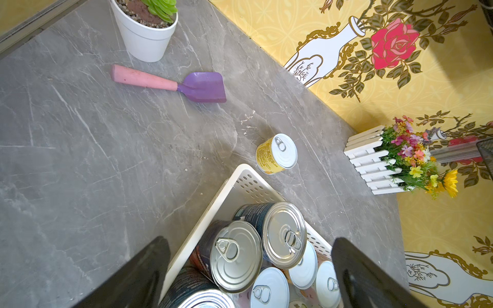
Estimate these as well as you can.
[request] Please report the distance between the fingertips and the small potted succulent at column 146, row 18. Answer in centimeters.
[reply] About 34.0 cm
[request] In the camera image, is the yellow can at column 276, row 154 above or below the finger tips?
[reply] Above
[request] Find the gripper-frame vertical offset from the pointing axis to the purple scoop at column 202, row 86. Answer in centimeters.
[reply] 3.5 cm up
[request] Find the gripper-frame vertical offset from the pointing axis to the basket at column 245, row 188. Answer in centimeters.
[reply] 12.9 cm down
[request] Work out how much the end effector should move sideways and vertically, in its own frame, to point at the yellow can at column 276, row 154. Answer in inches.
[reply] 2.4 in to the right / 3.3 in down
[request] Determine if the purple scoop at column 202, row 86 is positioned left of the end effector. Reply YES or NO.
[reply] YES
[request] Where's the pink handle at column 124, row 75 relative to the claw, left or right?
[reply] Left
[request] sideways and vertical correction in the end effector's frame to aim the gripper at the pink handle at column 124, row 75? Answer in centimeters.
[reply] 20.0 cm to the left / 6.3 cm up
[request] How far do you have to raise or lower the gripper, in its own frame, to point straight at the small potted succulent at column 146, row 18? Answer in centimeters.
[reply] 13.8 cm up
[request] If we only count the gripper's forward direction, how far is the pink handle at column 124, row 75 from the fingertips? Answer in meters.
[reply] About 0.236 m
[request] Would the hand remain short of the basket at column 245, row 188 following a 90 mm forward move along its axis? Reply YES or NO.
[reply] YES
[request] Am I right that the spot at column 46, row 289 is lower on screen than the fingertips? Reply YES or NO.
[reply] YES
